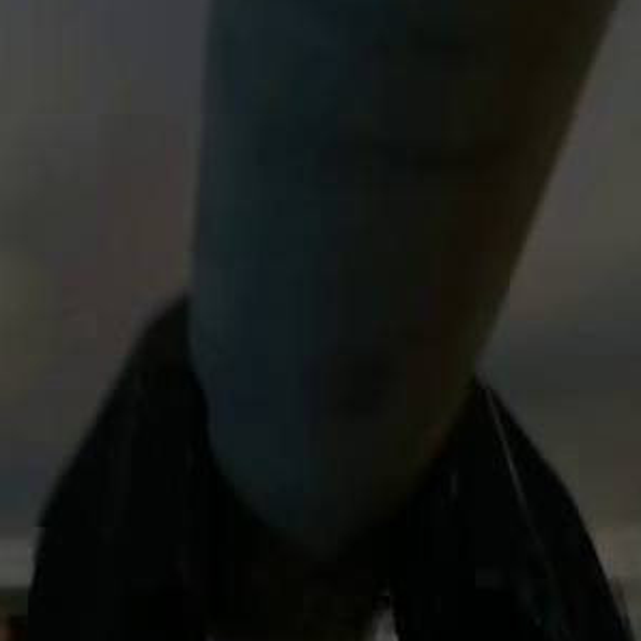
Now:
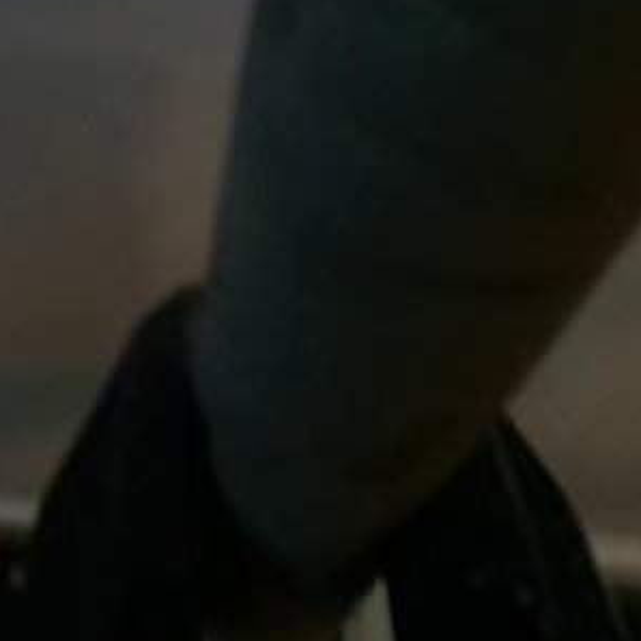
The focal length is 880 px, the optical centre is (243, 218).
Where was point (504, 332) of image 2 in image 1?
on the gripper
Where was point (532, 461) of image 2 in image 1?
on the gripper
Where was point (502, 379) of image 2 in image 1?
on the gripper
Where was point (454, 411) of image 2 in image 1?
on the gripper
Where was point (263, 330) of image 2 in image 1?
on the gripper
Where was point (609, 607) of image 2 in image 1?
on the gripper
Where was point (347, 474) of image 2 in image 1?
on the gripper
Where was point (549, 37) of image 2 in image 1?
on the gripper
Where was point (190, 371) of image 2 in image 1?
on the gripper
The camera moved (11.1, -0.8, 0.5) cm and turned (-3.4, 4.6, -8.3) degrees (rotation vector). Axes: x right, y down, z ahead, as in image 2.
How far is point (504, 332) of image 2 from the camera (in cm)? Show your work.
Same point in image 1: it moves with the camera, so can't triangulate
Depth by eye ≈ 5.6 cm
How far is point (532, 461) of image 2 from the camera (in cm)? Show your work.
Same point in image 1: it moves with the camera, so can't triangulate
Depth by eye ≈ 7.0 cm
